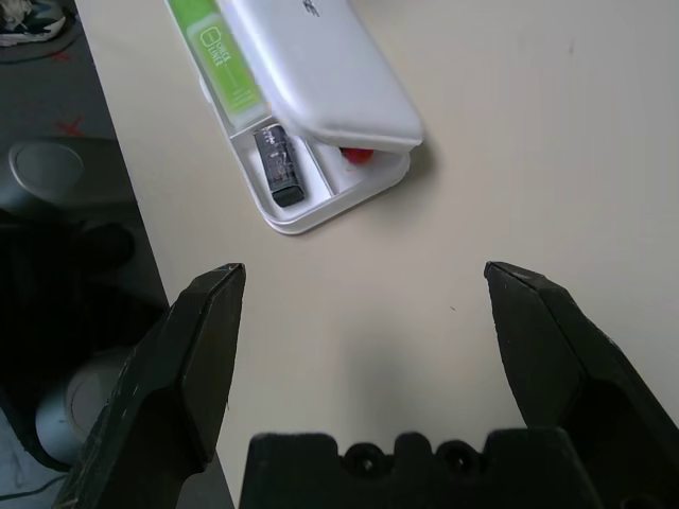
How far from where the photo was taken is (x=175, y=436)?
0.264 ft

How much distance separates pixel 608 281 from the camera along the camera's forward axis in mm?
195

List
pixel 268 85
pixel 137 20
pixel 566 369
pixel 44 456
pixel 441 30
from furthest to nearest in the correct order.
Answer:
1. pixel 44 456
2. pixel 137 20
3. pixel 441 30
4. pixel 268 85
5. pixel 566 369

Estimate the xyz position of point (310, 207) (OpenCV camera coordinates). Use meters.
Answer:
(-0.013, -0.025, 0.224)

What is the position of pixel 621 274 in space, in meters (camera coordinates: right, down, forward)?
(0.134, 0.009, 0.194)

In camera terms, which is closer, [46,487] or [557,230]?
[557,230]

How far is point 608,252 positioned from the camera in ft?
0.648

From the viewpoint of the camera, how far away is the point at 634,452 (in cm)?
6.8

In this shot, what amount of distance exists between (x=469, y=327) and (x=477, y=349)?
0.43 inches

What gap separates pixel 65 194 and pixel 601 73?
435 millimetres

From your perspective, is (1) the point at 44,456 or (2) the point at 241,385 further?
(1) the point at 44,456

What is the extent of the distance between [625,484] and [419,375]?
13.1 cm

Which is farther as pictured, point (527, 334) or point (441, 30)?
point (441, 30)

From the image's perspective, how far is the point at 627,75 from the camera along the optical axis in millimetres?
215

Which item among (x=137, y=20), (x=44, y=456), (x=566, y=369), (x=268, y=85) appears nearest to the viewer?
(x=566, y=369)

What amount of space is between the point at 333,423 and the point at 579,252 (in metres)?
0.143

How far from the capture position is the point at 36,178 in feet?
1.258

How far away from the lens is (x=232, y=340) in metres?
0.111

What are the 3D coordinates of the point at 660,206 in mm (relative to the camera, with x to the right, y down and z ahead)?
(156, -23, 198)

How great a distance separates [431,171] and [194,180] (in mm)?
133

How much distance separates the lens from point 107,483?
0.061 m

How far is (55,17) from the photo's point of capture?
1.305m
